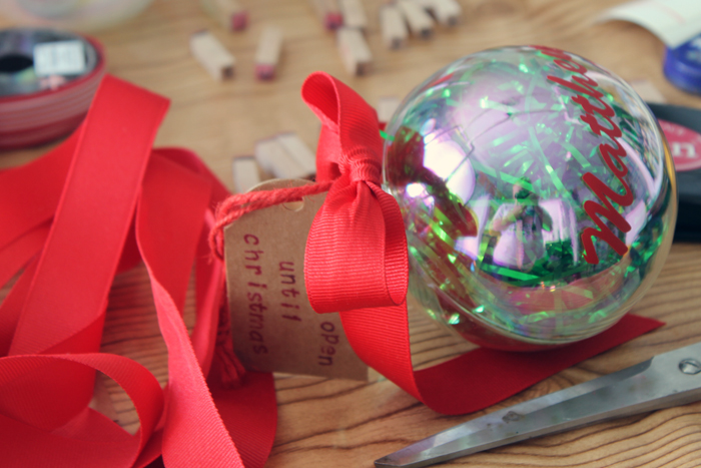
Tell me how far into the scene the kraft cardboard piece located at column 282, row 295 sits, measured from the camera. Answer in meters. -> 0.260
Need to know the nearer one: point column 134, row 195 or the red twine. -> red twine
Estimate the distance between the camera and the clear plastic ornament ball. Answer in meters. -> 0.225
